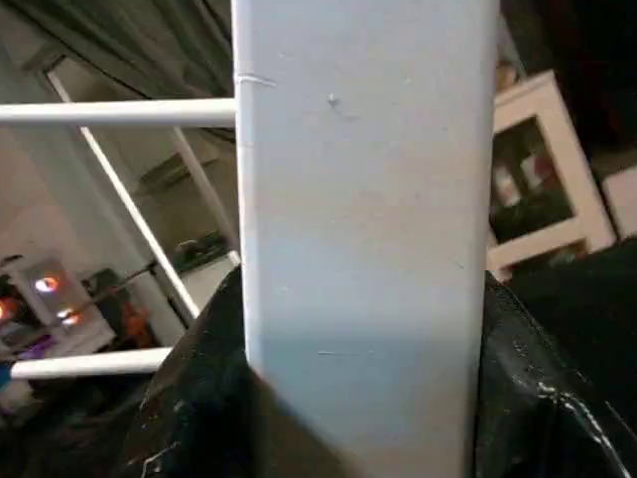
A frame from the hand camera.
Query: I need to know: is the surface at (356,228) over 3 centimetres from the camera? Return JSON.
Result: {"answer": true}
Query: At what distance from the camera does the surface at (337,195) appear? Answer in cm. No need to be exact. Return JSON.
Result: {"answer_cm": 7}
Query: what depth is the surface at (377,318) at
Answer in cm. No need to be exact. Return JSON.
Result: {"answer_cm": 8}
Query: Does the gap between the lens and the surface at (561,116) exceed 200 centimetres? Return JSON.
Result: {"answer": false}
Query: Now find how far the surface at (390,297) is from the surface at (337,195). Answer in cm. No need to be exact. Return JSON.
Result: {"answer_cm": 2}
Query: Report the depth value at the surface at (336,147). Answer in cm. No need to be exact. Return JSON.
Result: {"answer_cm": 7}
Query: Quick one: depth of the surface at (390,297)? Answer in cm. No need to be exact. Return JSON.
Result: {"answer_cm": 8}
